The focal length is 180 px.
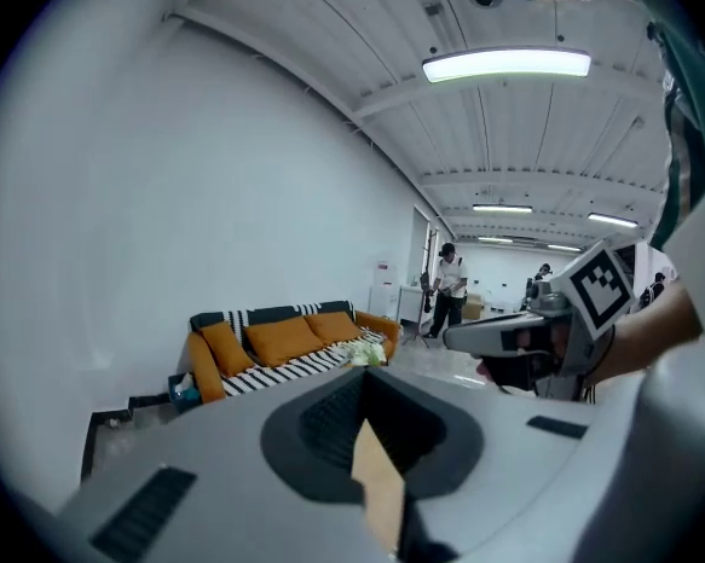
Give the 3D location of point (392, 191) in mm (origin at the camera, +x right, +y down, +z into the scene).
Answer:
(613, -1413, 2639)

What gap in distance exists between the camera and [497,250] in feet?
13.830

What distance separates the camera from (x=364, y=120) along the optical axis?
5.328 ft

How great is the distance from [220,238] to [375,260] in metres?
1.889

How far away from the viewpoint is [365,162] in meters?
2.064

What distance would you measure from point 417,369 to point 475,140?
2.947 m

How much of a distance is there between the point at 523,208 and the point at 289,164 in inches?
155.44

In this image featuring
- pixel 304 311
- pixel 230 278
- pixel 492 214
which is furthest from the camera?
pixel 492 214

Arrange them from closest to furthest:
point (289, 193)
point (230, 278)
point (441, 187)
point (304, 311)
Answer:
1. point (230, 278)
2. point (289, 193)
3. point (304, 311)
4. point (441, 187)

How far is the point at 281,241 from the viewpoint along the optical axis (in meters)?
1.422

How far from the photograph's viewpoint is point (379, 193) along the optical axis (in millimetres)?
2365

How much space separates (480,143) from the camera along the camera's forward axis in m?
1.711

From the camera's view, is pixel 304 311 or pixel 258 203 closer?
pixel 258 203

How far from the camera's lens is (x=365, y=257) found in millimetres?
2334

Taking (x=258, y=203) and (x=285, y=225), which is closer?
(x=258, y=203)

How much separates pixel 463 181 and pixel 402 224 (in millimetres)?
1296

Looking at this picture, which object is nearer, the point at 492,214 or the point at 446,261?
the point at 446,261

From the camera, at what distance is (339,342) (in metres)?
1.496

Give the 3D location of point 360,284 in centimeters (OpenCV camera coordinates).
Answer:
(10.8, 3.9, 233.3)

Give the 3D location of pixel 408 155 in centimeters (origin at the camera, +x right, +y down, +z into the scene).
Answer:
(85.2, -199.1, 244.9)

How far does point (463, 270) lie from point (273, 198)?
2512 millimetres

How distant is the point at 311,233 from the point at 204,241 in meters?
0.883

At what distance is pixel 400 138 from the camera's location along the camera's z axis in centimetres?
206.4
